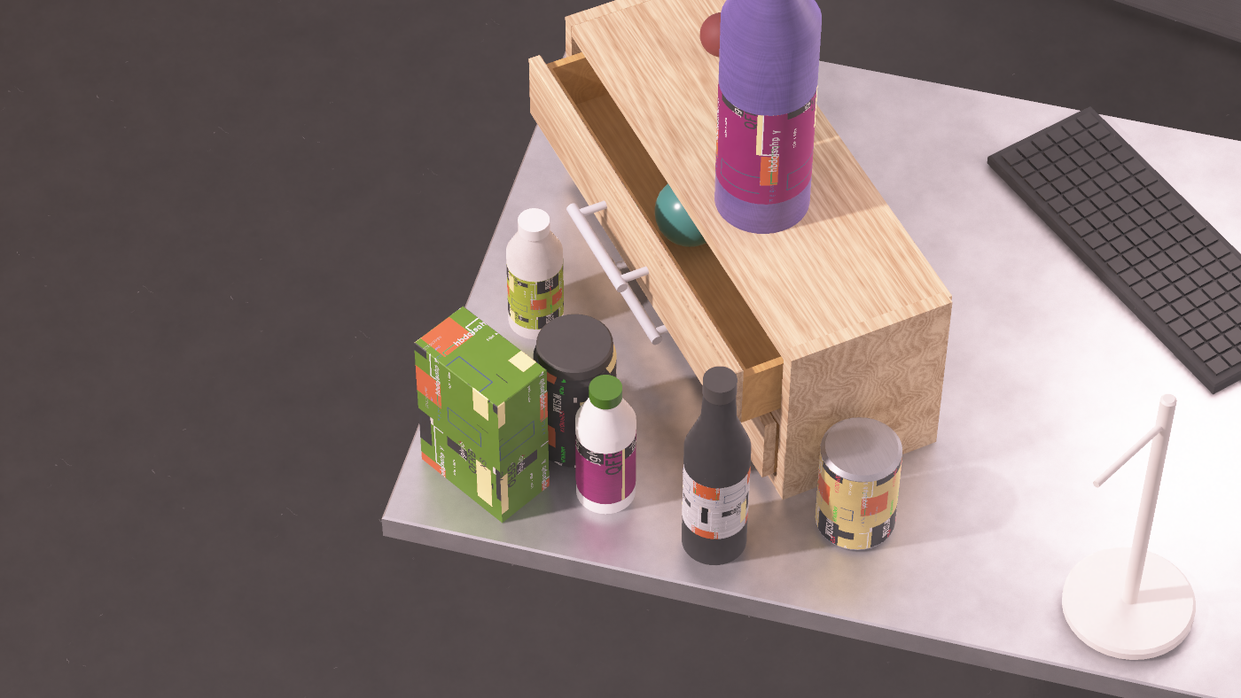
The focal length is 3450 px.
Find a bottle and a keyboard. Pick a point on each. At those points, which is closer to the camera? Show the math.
Bottle: pixel (716, 475), depth ≈ 304.7 cm
Keyboard: pixel (1135, 238), depth ≈ 338.5 cm
Comparison: 304.7 < 338.5
Closer to the camera: bottle
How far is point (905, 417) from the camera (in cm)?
319.0
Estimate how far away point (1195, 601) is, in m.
3.110
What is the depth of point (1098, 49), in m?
4.906
